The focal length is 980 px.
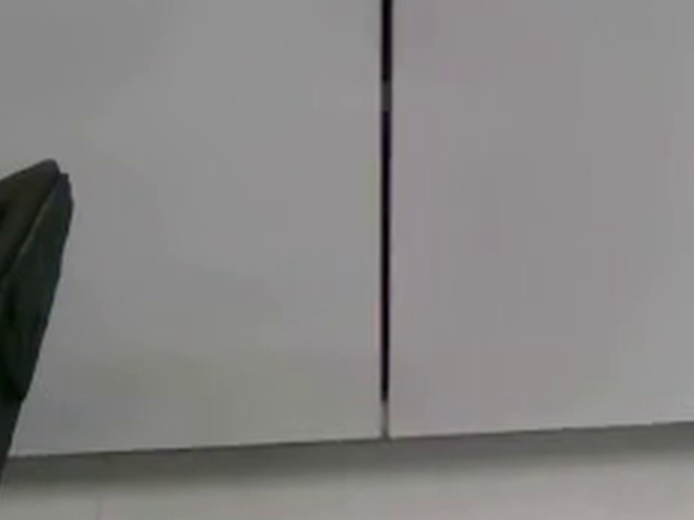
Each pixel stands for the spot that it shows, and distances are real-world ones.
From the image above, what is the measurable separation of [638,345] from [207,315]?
9.20 inches

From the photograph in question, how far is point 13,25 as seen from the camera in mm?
340

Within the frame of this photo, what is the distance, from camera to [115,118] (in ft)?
1.244

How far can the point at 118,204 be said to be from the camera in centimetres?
42.3

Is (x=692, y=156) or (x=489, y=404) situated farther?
(x=489, y=404)

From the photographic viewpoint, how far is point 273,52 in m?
0.355

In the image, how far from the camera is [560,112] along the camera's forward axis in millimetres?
389

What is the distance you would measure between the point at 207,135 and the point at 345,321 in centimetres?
14.9

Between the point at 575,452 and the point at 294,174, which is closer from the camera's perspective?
the point at 294,174

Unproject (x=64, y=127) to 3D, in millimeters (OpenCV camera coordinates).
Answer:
(-111, -52, 383)

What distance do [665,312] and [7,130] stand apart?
335 mm

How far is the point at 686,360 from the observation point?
0.548 m

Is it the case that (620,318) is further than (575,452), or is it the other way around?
(575,452)

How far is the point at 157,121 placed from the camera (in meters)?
0.381

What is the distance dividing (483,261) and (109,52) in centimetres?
20.4

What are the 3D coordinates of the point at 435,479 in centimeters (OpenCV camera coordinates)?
(6.3, 15.5, 69.3)

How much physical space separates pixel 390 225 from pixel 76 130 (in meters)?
0.143

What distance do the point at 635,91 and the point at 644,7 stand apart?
4.2cm

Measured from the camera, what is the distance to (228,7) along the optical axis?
337 mm

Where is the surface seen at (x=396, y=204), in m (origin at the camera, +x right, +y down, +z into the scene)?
(0.022, -0.024, 0.427)

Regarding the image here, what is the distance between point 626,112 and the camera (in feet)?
1.279
